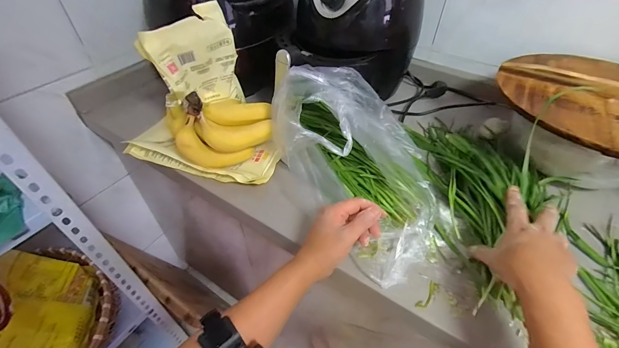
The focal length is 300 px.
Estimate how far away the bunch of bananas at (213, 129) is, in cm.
51.6
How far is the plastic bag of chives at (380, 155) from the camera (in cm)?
48.4
